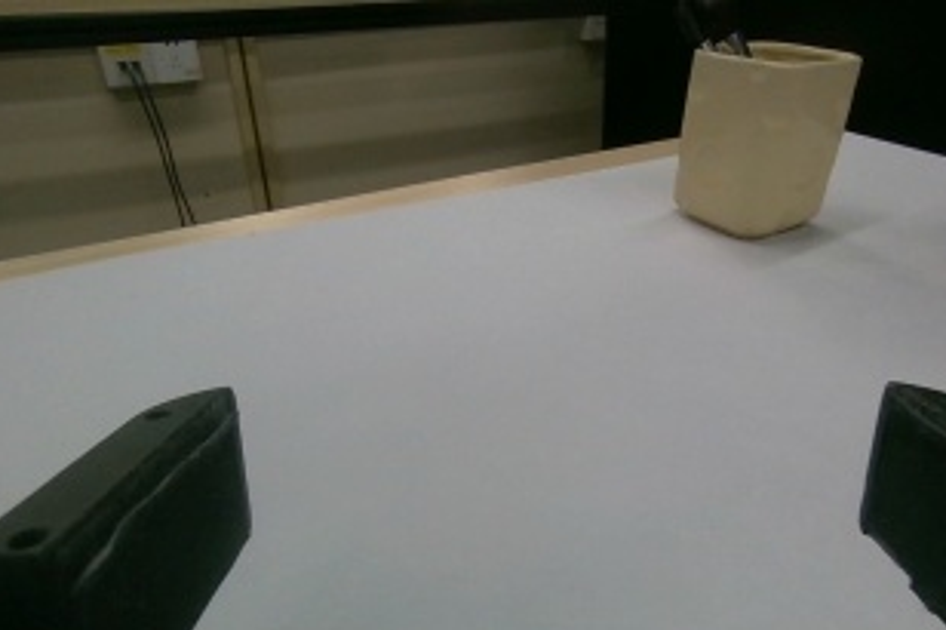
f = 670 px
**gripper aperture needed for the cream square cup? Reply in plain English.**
9.8 cm or so.

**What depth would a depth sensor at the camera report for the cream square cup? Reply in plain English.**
Roughly 38.9 cm.

